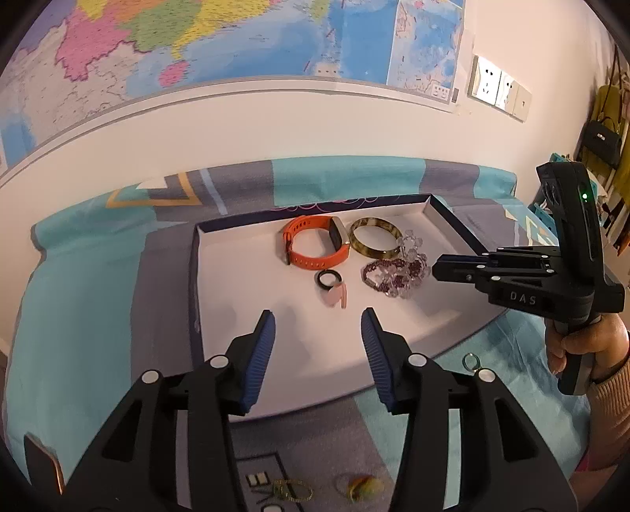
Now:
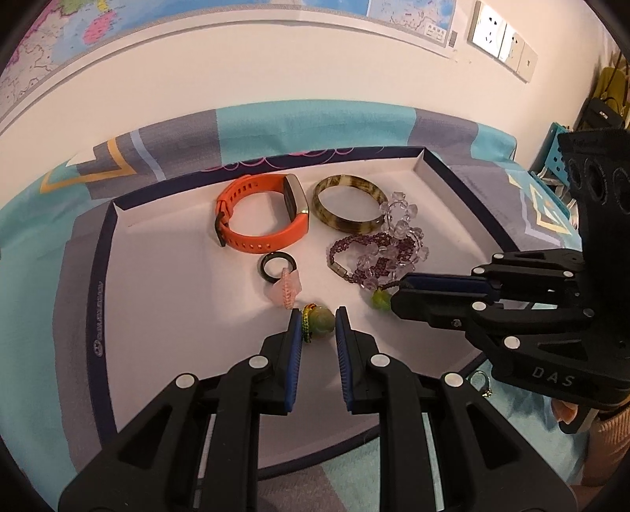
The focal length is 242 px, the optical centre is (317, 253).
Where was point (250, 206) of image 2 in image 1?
[305, 238]
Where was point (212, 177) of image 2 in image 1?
[278, 215]
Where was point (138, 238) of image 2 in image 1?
[216, 255]
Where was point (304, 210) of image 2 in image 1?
[347, 241]
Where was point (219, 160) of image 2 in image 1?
[271, 201]
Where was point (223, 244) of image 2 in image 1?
[288, 263]
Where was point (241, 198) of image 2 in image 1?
[298, 232]
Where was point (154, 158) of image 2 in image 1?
[219, 194]
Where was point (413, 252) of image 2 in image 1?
[420, 270]
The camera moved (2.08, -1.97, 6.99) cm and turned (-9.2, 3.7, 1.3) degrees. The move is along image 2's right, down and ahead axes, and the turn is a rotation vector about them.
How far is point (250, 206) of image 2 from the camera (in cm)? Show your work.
In image 1: (305, 238)
Lens distortion: small
Corrected for the turn = (305, 238) rotated by (9.2, -3.7, -1.3) degrees = (288, 199)
Disparity in x = 288 - 250 = 38 px
Pixels from centre = 288 - 317 = -29 px
Depth = (focal length * move right - pixels from centre * move ahead) / disparity = (242 * 2.08 - (-29) * 6.99) / 38 = (503.36 - (-202.71)) / 38 = 706.07 / 38 = 18.6 cm
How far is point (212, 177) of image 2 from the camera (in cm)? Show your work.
In image 1: (278, 215)
Lens distortion: too large to triangulate
Depth by eye: about 16.2 cm
